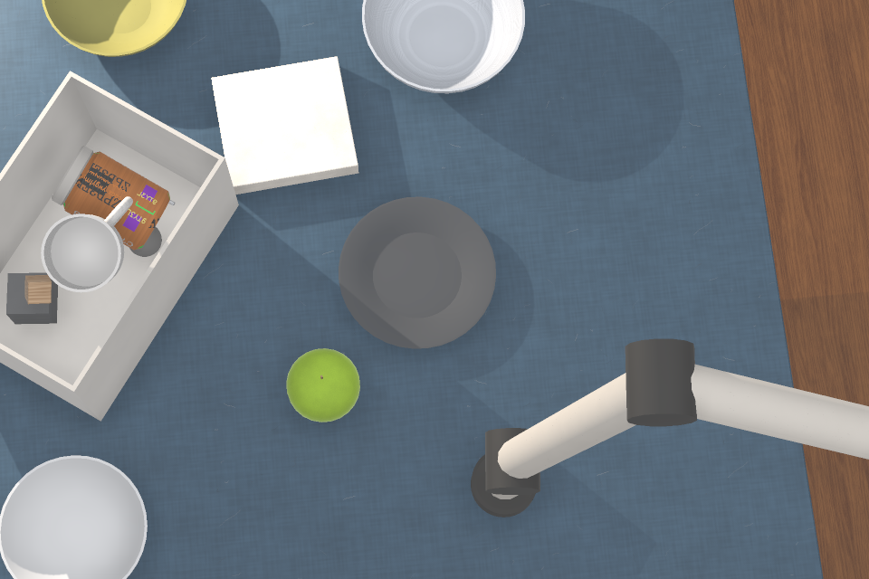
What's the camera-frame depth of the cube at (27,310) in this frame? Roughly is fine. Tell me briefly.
Maybe 195 cm.

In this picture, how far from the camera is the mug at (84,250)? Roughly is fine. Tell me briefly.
It's 191 cm away.

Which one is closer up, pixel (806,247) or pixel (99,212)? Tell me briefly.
The nearer one is pixel (99,212).

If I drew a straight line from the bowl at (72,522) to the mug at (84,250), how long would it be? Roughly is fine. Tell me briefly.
Straight line: 31 cm.

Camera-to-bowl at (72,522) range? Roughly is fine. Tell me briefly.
I'd say 194 cm.

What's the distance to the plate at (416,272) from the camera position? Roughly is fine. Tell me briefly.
Approximately 202 cm.

